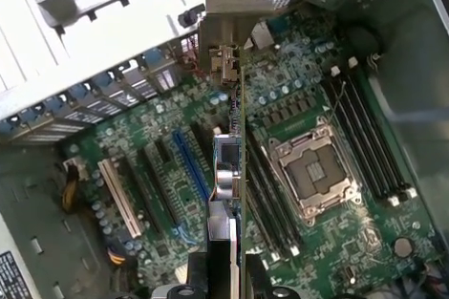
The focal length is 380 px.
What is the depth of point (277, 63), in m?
0.395
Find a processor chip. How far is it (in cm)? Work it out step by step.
Location: (310, 166)
Edges: (298, 136), (330, 207)
Size in pixels = √((330 − 298)² + (207 − 136)²) = 78 px
True size ≈ 8.2 cm
Distance = focal length × true size ÷ size in pixels = 380 × 8.2 ÷ 78 = 39.9 cm
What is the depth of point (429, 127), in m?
0.336
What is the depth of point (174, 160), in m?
0.396
